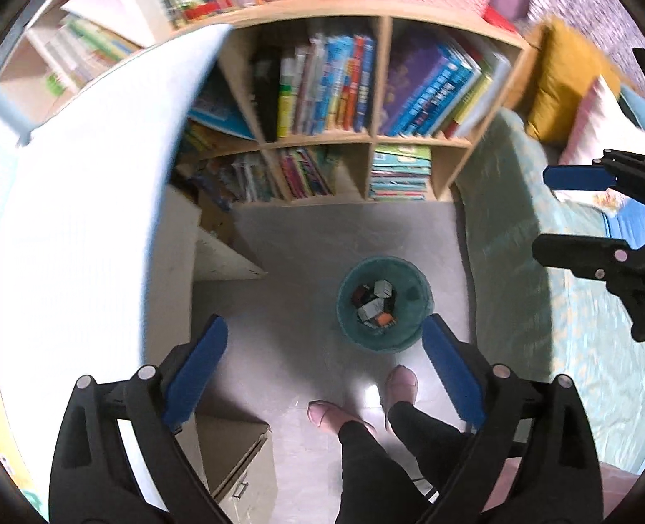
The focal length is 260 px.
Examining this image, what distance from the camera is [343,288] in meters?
0.630

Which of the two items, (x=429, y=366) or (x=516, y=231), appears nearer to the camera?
(x=516, y=231)

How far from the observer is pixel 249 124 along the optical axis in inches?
20.59

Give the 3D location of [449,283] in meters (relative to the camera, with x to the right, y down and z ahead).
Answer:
(0.465, 0.081, 0.863)

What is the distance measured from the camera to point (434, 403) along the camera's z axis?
2.514 ft

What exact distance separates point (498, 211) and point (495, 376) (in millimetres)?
742

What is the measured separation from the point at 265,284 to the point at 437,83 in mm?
813

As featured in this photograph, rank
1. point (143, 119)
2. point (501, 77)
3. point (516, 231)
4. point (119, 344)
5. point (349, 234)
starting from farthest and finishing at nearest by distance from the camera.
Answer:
point (349, 234), point (516, 231), point (501, 77), point (143, 119), point (119, 344)

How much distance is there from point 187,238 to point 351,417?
742 millimetres

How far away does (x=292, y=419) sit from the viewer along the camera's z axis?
79.6 cm

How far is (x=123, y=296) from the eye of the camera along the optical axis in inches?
5.75

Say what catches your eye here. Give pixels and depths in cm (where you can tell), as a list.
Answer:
- grey floor (307,250): 93.2 cm
- round teal mesh bin (411,333)

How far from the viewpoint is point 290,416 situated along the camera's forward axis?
799 millimetres

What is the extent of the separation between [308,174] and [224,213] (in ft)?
1.094

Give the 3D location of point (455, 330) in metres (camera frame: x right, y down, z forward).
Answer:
(0.481, 0.252, 0.822)

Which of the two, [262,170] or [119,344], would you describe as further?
[262,170]

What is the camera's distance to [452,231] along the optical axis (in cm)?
90.3

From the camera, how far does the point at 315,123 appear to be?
1.853 feet
